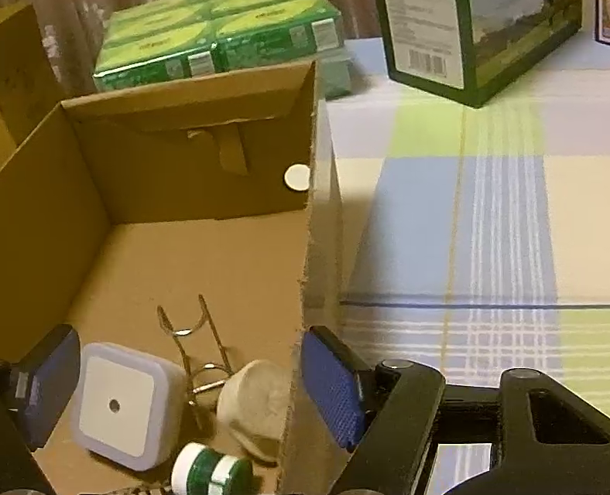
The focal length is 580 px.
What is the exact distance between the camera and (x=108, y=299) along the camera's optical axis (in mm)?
428

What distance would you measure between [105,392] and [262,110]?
0.746 feet

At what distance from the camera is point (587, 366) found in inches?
12.54

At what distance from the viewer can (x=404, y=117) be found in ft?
1.851

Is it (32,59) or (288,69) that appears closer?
(288,69)

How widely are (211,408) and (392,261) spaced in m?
0.167

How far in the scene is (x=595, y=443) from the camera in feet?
0.247

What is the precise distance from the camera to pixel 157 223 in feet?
1.622

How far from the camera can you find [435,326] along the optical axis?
0.367m

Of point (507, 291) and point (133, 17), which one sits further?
point (133, 17)

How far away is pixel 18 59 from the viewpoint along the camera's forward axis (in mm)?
1102

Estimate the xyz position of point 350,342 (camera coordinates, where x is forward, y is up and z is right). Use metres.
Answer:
(0.370, -0.061, 0.030)

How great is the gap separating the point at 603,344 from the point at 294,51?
41.0cm

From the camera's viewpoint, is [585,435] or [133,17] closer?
[585,435]

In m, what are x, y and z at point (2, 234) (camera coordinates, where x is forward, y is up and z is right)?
(0.346, 0.006, -0.199)

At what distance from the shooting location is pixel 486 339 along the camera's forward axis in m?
0.350

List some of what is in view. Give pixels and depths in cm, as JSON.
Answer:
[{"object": "square white night light", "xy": [119, 407], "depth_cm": 30.0}, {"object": "checked bench", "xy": [541, 206], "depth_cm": 43.2}, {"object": "small green-and-white capped bottle", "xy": [212, 469], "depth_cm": 26.0}, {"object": "white plug adapter", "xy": [258, 399], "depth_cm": 29.5}]

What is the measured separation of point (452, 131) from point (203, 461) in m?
0.390
